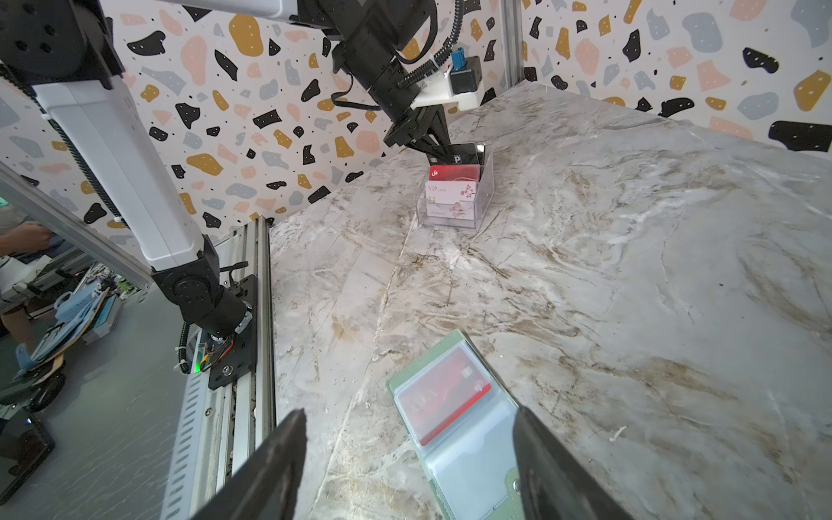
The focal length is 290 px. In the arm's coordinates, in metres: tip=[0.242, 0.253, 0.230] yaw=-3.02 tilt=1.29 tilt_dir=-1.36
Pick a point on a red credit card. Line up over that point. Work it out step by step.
Red credit card: at (443, 172)
Where the gripper would land: (485, 517)
Offset right in the image ≈ 0.019 m (as if seen from straight overhead; perspective puts the point's pixel left of the landing spot)
Offset up in the image ≈ 0.395 m
Image right, in the arm's axes = (cos(yaw), sin(yaw)) = (cos(-3.02), sin(-3.02)) = (-0.993, -0.121)
Image up, in the arm's axes = (-sin(yaw), cos(yaw)) = (0.121, -0.993)
Move = offset right × image right + offset up × image up = 0.019 × (-0.993, -0.121) + 0.395 × (0.121, -0.993) = (0.029, -0.395) m
Target = tip + move = (0.242, 0.253) + (0.029, -0.395) = (0.271, -0.142) m
Length of the move = √(0.029² + (-0.395)²) = 0.396 m
Lined up before the move (within 0.02 m)? 0.396 ≥ 0.02, so no
